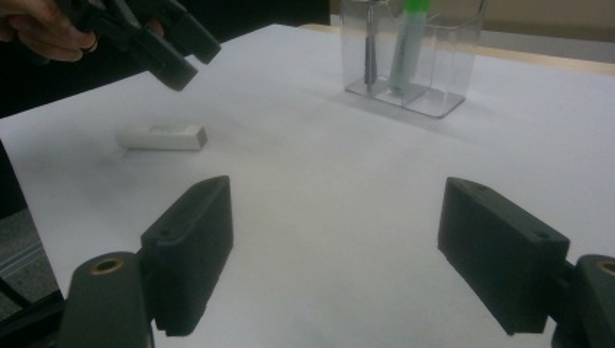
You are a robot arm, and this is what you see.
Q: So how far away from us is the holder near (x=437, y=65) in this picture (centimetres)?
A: 28.2 cm
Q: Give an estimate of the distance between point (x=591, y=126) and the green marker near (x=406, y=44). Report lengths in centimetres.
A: 17.6 cm
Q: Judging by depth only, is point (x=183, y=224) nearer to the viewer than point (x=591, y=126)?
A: Yep
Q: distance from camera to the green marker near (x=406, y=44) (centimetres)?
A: 29.0 cm
